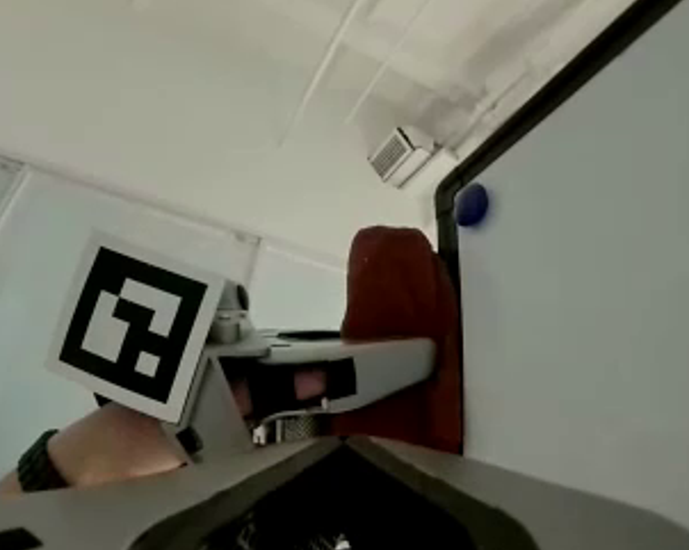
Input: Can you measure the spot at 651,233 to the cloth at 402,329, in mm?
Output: Close to 135mm.
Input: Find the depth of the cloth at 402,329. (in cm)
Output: Close to 20.1cm.
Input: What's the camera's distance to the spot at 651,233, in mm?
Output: Roughly 106mm from the viewpoint.
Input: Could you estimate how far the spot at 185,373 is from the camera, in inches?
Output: It's 5.1in away.
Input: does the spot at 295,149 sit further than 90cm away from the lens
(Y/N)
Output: Y
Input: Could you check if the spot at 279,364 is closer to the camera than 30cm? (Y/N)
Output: Y
